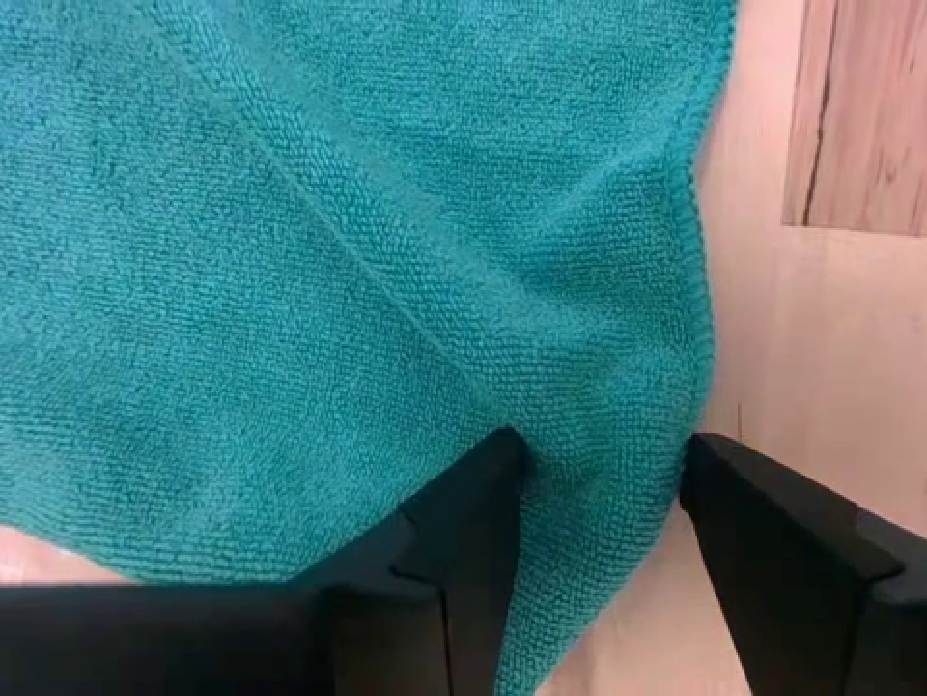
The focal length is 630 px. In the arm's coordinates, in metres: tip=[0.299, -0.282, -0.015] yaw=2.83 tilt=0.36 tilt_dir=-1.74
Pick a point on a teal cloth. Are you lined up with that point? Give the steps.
Teal cloth: at (315, 225)
Where the gripper would land: (613, 462)
Offset right in the image ~ -0.052 m
Offset up in the image ~ 0.041 m
Image right, in the arm's axes = (cos(yaw), sin(yaw)) = (cos(2.83), sin(2.83)) = (-0.952, 0.307)
Image up, in the arm's axes = (-sin(yaw), cos(yaw)) = (-0.307, -0.952)
Move = offset right * image right + offset up * image up = -0.052 * (-0.952, 0.307) + 0.041 * (-0.307, -0.952) = (0.037, -0.055) m
New position = tip + move = (0.299, -0.282) + (0.037, -0.055) = (0.336, -0.337) m
Distance to move = sqrt(0.037**2 + (-0.055)**2) = 0.066 m
Lined up (within 0.02 m)? 0.066 >= 0.02, so no
